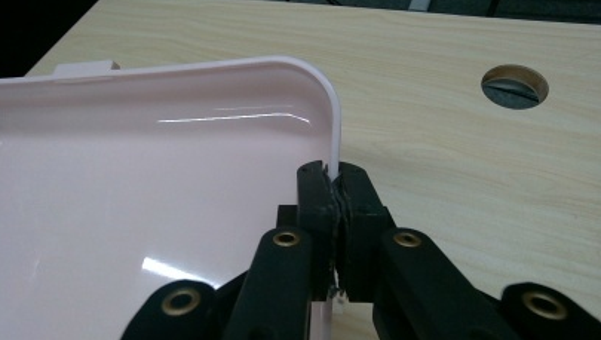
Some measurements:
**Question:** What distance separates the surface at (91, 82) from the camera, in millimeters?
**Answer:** About 171 mm

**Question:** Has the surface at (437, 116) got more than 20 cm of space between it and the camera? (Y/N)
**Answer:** Y

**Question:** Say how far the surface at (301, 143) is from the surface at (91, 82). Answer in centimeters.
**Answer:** About 11.8 cm

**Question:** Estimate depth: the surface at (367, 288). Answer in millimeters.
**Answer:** About 77 mm

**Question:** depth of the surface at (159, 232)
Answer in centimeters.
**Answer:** About 15.7 cm

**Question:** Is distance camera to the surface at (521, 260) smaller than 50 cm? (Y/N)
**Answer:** Y

